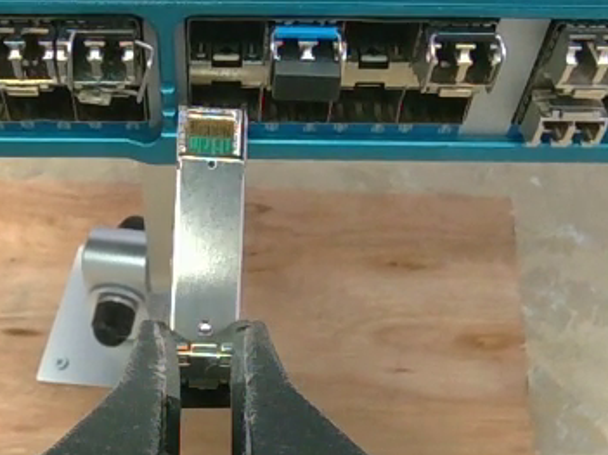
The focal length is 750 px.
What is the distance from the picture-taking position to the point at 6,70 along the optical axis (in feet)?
0.443

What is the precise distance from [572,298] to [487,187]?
95mm

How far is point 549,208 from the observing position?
50.0 centimetres

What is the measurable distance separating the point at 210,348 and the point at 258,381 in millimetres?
23

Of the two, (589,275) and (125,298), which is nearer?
(125,298)

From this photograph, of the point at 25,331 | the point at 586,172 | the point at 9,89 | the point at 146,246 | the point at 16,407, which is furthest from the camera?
the point at 586,172

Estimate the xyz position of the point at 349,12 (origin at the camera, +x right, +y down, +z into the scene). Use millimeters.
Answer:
(7, -38, 137)

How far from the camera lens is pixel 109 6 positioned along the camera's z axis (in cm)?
13.0

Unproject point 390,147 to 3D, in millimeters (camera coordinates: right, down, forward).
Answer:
(18, -17, 164)

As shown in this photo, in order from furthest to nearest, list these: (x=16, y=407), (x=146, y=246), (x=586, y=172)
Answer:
(x=586, y=172), (x=16, y=407), (x=146, y=246)

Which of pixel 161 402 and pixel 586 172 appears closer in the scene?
pixel 161 402

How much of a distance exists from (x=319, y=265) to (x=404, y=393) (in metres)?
0.096

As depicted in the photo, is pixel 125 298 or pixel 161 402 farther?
pixel 125 298

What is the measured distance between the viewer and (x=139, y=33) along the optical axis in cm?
13.6

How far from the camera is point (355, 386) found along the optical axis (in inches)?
16.17

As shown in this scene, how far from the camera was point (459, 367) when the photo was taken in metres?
0.416

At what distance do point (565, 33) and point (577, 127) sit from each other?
2.3 centimetres

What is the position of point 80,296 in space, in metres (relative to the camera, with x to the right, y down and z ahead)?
(-0.138, 0.043, 0.450)

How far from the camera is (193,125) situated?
144mm

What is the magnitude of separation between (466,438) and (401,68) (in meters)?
0.286

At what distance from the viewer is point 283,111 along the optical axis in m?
0.155

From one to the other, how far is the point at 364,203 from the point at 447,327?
104mm

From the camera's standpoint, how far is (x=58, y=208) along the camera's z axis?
501 millimetres
